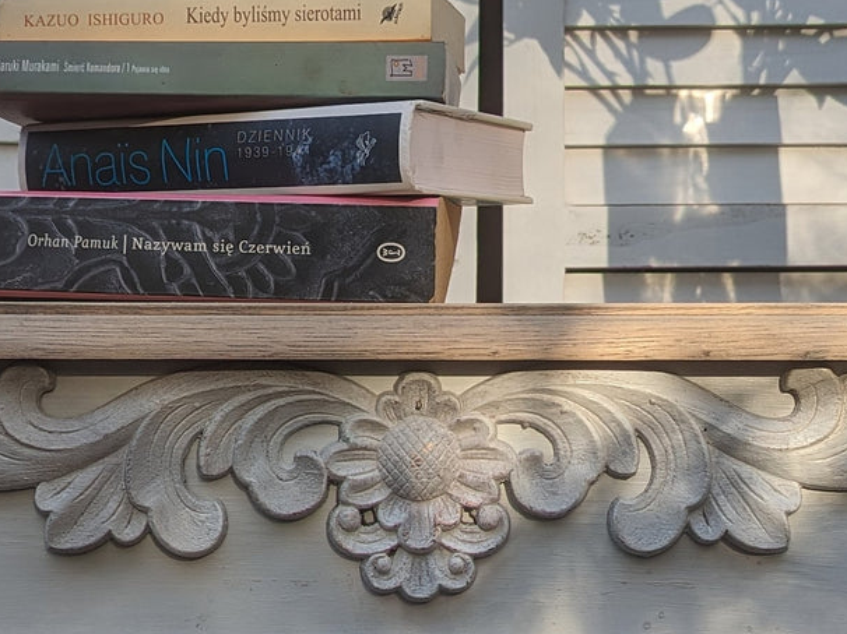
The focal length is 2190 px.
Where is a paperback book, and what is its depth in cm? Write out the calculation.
Location: (288, 152)
Endpoints: (21, 157), (522, 152)
Size in the image = √((522 - 21)² + (157 - 152)²) = 501 px
Real size ≈ 20.9 cm
Distance from the camera = focal length · real size / size in the image = 2190 · 20.9 / 501 = 91.4 cm
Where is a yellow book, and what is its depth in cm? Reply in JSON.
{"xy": [238, 17], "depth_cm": 92.5}
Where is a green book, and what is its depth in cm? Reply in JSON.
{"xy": [201, 77], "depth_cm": 91.5}
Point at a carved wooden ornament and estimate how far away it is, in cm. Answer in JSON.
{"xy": [420, 447], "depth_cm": 80.0}
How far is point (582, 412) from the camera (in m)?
0.801
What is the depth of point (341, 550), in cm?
80.1
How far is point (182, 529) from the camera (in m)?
0.801
